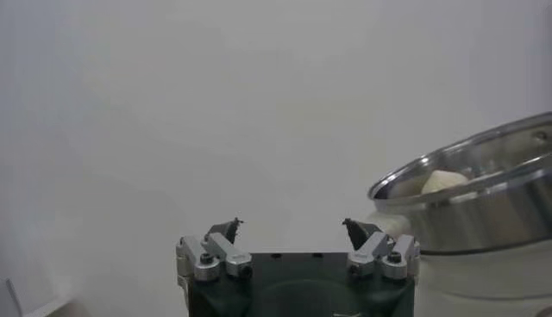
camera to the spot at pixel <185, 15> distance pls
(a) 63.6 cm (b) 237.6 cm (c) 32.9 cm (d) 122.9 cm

(a) 63.6 cm

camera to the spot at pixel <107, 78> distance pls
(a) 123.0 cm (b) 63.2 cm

(b) 63.2 cm

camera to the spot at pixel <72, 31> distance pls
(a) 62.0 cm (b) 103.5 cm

(a) 62.0 cm

